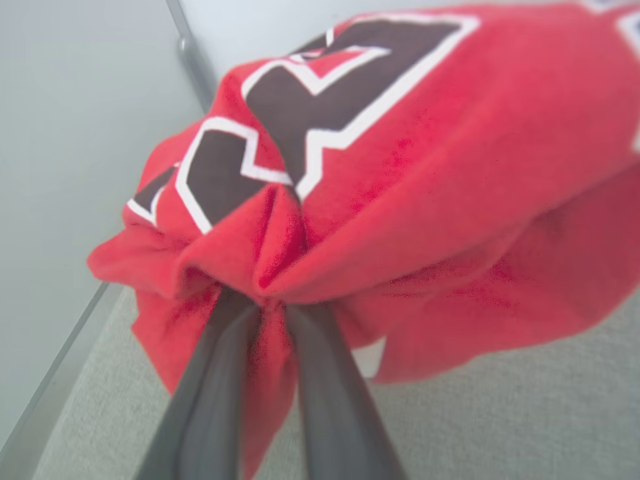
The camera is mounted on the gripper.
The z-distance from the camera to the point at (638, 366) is 7 inches.
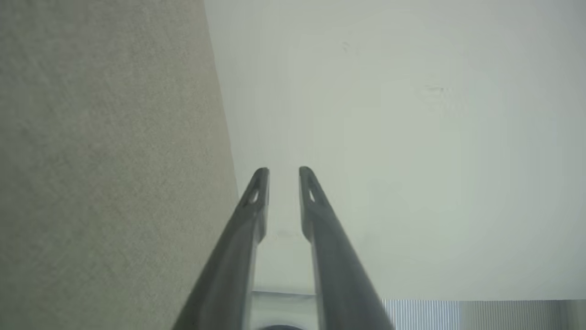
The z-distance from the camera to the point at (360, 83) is 22 inches.
